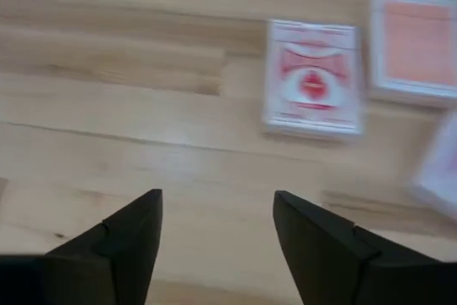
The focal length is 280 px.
Lining up with the red-patterned card at (314, 71) — what's the left/right and up/down move for the gripper? Reply in plain English.
Jog 3.1in to the right and 1.6in up.
How far forward must the end effector still travel before its fingertips draw level with the red-patterned card at (314, 71)? Reply in plain English.
4.6in more.
